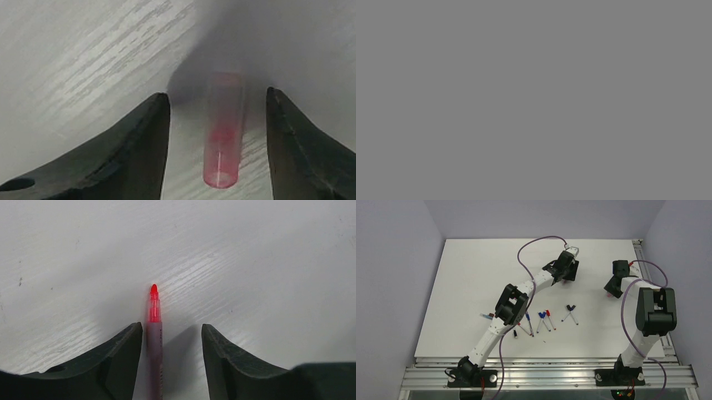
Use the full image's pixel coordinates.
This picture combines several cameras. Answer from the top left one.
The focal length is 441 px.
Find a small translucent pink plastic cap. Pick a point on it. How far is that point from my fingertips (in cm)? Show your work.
Where the fingertips would meet: pixel (216, 102), depth: about 14.9 cm
Small translucent pink plastic cap: pixel (223, 144), depth: about 15.7 cm
Forward = object depth - fingertip depth = 15.7 - 14.9 = 0.8 cm
Right of the fingertips: about 0.2 cm
Down from the fingertips: about 1.6 cm
Distance = sqrt(forward^2 + right^2 + down^2) = sqrt(0.8^2 + 0.2^2 + 1.6^2) = 1.8 cm
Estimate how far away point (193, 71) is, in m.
0.152
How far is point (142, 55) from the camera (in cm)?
15.2
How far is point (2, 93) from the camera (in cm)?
16.1
